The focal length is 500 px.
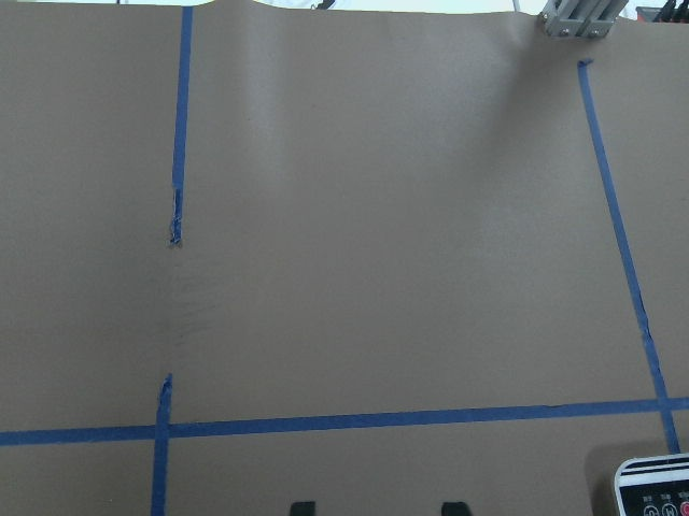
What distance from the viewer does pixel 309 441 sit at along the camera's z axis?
0.376 meters

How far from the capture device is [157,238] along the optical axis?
0.415 meters

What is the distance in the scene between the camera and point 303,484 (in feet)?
1.200

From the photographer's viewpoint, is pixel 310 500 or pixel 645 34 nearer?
pixel 310 500

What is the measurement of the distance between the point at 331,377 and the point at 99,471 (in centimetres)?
17.8

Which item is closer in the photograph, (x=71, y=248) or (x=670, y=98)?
(x=71, y=248)

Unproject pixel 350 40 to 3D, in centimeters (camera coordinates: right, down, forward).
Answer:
(0.5, -22.0, 49.8)

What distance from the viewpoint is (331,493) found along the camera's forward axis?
36.5 centimetres

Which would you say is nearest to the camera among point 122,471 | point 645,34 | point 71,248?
point 122,471

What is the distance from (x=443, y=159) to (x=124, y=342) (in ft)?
1.032

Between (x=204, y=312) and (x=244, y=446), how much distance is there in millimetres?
108

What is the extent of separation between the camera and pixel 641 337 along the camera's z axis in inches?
16.83

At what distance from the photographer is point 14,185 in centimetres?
41.7

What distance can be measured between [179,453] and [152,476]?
0.077 feet

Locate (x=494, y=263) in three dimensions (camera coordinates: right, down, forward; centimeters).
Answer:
(13.0, 0.3, 43.6)

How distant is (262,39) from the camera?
487 mm

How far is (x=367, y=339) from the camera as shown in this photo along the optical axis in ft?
1.327

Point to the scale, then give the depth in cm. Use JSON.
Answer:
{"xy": [651, 489], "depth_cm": 36.9}
